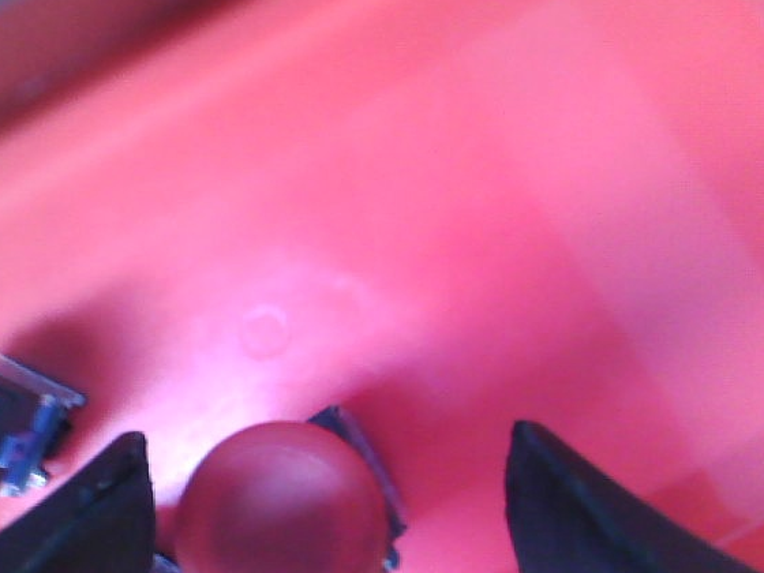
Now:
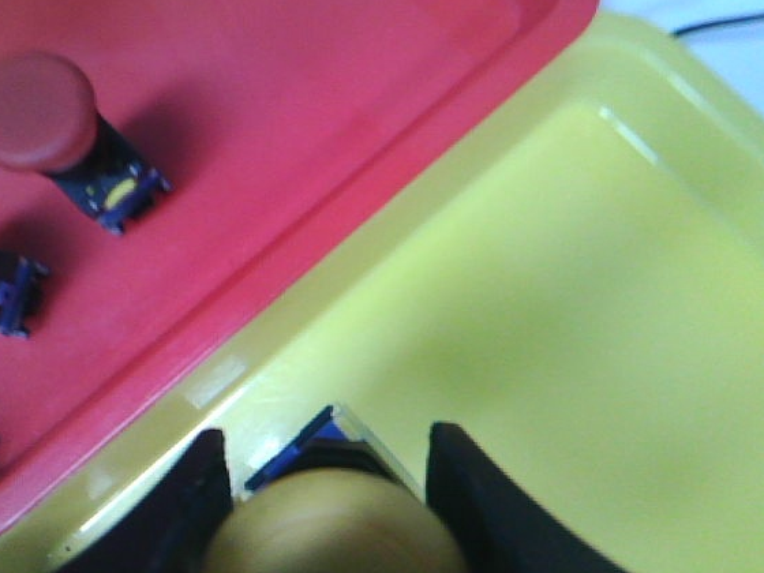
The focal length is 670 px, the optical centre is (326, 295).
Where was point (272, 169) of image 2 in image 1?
hidden
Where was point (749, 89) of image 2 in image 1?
out of view
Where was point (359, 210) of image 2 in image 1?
out of view
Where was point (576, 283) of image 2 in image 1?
out of view
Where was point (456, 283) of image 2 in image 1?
out of view
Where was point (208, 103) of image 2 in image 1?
[477, 379]
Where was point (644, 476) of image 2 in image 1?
out of view
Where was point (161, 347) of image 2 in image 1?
out of view
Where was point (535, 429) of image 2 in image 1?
out of view
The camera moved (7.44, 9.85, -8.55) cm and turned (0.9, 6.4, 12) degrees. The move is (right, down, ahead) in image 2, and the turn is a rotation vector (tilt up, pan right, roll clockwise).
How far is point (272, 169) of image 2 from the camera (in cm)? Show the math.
Match in image 1: hidden, so can't triangulate
Depth ≈ 27.1 cm
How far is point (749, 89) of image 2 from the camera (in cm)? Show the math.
Match in image 1: out of view, so can't triangulate
Depth ≈ 26.6 cm
